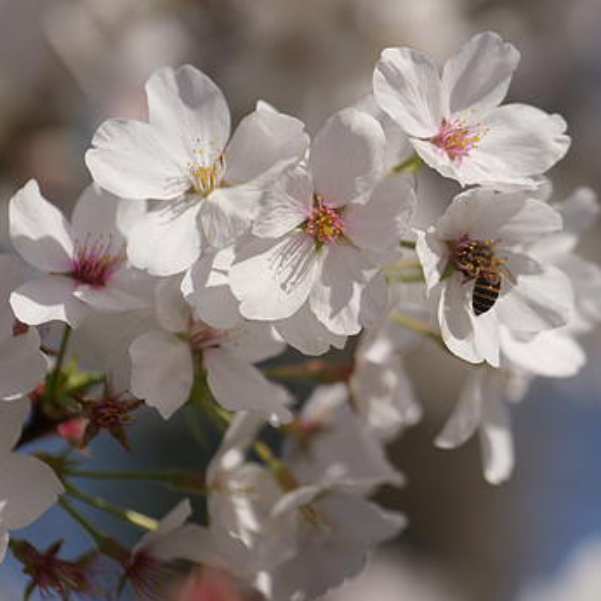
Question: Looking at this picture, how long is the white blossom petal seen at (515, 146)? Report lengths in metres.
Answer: 0.019

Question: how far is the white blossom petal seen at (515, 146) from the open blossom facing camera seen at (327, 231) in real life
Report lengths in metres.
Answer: 0.035

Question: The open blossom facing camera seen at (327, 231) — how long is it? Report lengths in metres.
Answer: 0.034

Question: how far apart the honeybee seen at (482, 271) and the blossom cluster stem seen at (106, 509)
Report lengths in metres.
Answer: 0.073

